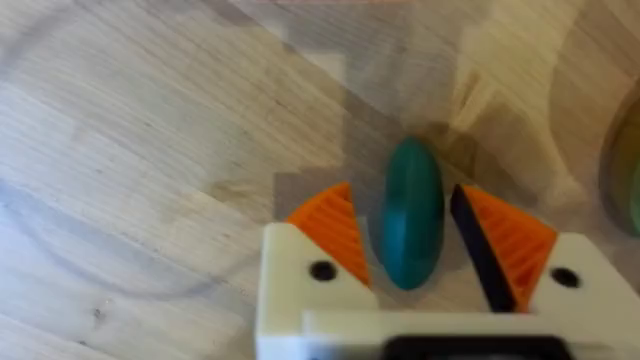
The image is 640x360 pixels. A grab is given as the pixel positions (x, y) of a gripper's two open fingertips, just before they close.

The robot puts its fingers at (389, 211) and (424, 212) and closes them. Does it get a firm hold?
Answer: No

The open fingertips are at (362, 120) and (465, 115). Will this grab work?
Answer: No

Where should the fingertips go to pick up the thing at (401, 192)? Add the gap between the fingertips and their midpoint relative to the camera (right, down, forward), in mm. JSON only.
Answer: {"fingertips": [[359, 214], [453, 209]], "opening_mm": 55, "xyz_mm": [52, 16, 209]}

